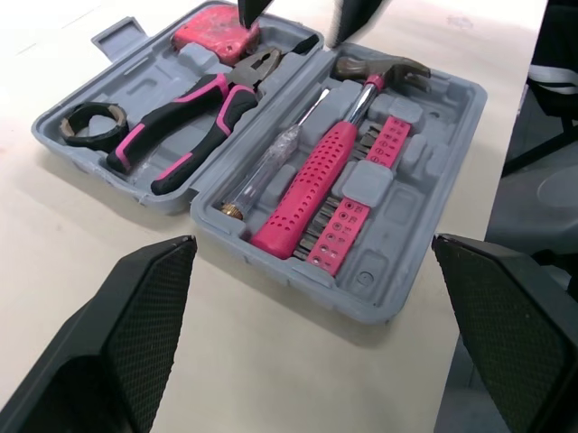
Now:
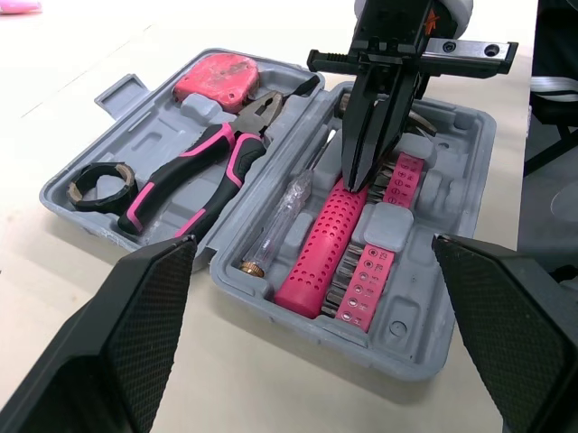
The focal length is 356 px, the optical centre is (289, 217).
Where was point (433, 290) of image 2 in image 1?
[403, 247]
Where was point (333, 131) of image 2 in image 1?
[326, 90]
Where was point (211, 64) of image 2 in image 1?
[212, 15]
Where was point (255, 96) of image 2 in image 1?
[253, 51]
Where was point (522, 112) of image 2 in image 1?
[517, 89]
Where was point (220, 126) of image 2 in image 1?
[215, 76]
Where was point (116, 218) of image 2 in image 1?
[105, 155]
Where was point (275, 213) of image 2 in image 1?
[259, 162]
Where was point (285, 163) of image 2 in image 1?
[275, 117]
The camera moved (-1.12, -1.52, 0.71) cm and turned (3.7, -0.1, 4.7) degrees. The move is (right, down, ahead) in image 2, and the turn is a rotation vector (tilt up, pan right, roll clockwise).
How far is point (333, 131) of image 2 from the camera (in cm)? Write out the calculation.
Match in image 1: (326, 90)
Lens distortion: small
With the camera's turn undone = (326, 90) rotated by (-3.7, 0.1, -4.7) degrees = (316, 113)
Parallax in y = 113 - 131 = -18 px
Pixels from centre = 113 - 217 = -104 px
Depth = (focal length · move down - pixels from centre · move ahead) / parallax = (356 · (-1.52) - (-104) · 0.71) / (-18) = (-541.12 - (-73.84)) / (-18) = -467.28 / (-18) = 26.0 cm
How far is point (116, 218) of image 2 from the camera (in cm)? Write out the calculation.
Match in image 1: (105, 155)
Lens distortion: small
With the camera's turn undone = (105, 155) rotated by (-3.7, 0.1, -4.7) degrees = (104, 194)
Parallax in y = 194 - 218 = -24 px
Pixels from centre = 194 - 217 = -23 px
Depth = (focal length · move down - pixels from centre · move ahead) / parallax = (356 · (-1.52) - (-23) · 0.71) / (-24) = (-541.12 - (-16.33)) / (-24) = -524.79 / (-24) = 21.9 cm
